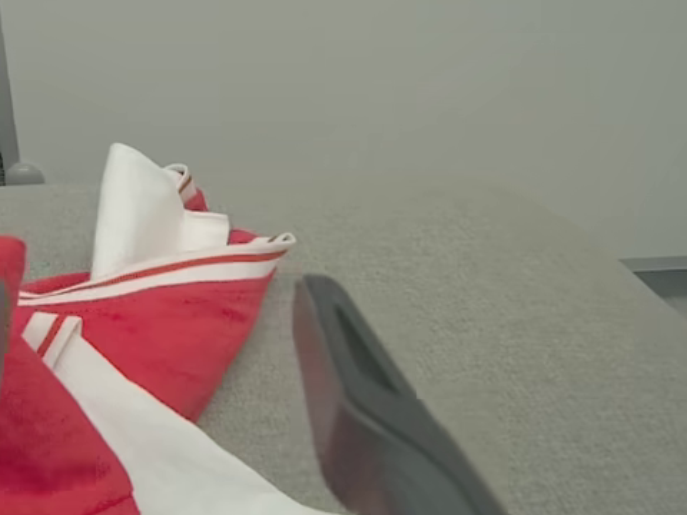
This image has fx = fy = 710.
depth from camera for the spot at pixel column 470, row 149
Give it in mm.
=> 806 mm
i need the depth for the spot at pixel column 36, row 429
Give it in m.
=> 0.146 m
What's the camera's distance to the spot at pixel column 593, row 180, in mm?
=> 874 mm
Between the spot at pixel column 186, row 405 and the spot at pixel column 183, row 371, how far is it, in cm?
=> 1.1 cm
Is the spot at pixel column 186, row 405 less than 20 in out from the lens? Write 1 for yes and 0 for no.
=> 1
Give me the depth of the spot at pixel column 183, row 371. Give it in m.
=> 0.230 m
